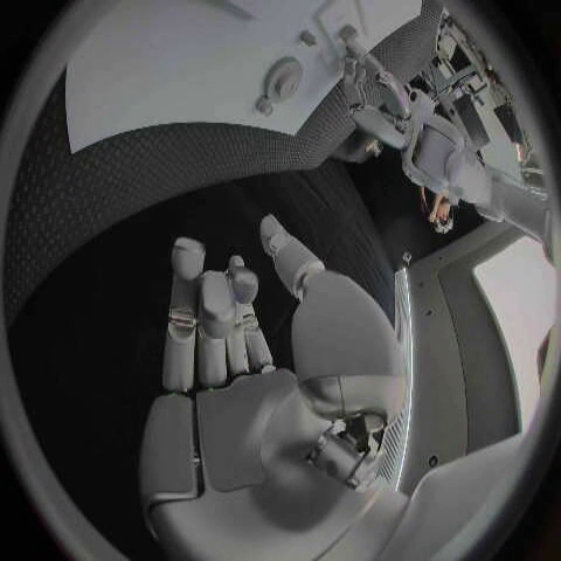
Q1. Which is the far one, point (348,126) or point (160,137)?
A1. Point (348,126).

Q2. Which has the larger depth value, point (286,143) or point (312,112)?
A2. Point (286,143).

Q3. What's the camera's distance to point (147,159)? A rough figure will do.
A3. About 5 in.

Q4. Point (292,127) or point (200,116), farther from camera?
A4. Point (292,127).

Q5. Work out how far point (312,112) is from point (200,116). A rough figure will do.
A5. About 11 in.

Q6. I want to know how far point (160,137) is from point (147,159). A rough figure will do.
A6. About 1 in.

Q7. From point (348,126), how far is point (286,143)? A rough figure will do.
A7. About 14 in.

